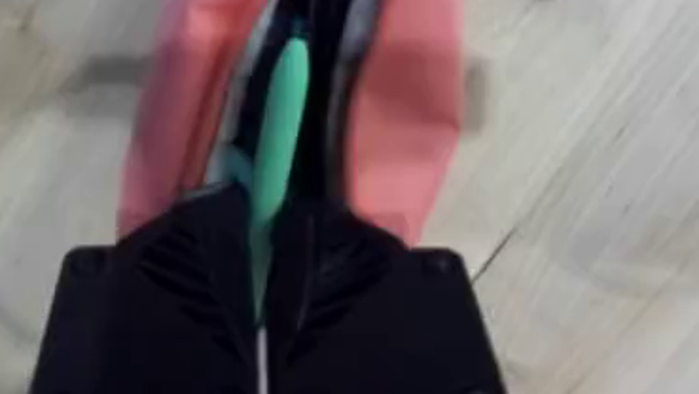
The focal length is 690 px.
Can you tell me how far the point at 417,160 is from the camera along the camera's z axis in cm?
22.7

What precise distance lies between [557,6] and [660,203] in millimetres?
93

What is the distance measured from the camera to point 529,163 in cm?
29.3

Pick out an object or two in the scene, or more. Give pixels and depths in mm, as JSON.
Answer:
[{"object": "green pen", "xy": [281, 118], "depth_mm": 190}]

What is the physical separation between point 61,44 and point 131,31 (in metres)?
0.03

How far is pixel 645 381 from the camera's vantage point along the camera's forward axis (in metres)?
0.32

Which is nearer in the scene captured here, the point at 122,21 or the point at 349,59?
the point at 349,59

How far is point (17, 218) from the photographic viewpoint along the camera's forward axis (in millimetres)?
271

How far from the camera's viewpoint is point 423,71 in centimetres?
21.0

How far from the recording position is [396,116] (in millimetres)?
213

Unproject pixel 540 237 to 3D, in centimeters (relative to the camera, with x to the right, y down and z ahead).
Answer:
(7.8, 1.7, 30.1)

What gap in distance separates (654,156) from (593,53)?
0.05 meters

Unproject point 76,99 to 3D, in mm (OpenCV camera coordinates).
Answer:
(-108, -39, 263)

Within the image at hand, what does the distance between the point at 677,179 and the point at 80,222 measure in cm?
24.5

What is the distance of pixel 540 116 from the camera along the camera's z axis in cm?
28.9

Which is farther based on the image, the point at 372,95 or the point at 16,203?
the point at 16,203

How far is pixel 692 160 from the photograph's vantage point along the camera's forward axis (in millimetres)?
301

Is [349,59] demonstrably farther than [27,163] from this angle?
No
